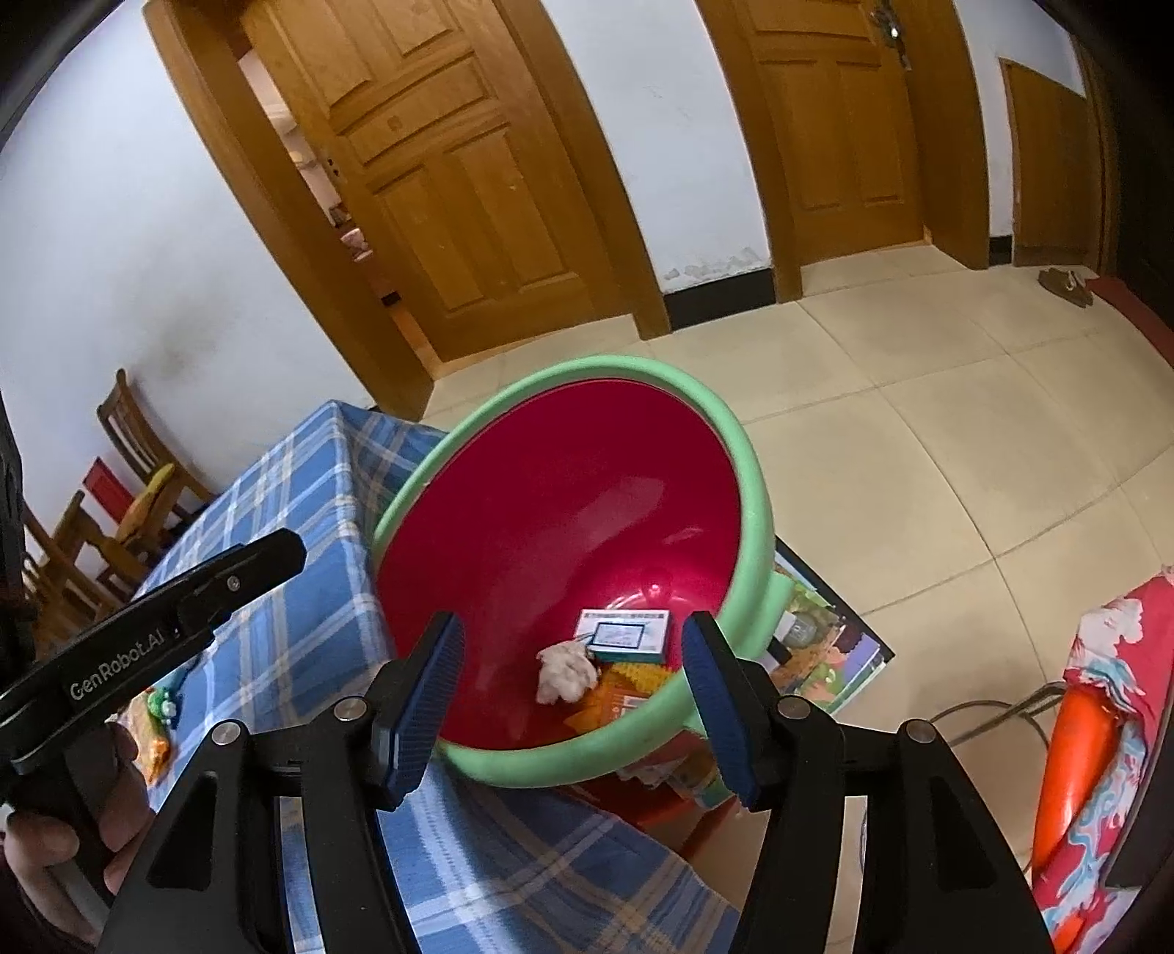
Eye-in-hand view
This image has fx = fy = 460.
Quick check: width of the crumpled tissue in centimetres?
5.3
What's the depth of the orange wrapper in this frame in centimetres?
36.6
Need depth of the picture book from the camera. Report lengths in centimetres.
35.6
